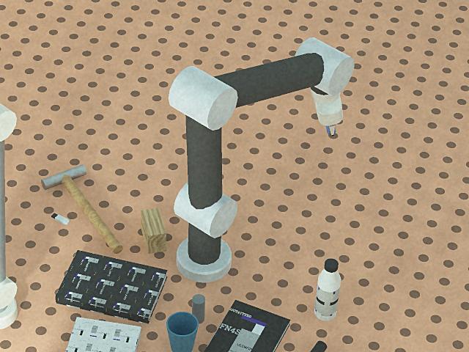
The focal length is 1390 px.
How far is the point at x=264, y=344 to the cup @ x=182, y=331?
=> 0.18 m
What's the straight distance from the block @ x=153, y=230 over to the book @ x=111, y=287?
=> 0.17 m
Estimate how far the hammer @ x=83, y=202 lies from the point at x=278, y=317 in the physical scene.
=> 0.57 m
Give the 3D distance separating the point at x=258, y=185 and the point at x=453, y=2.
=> 0.97 m
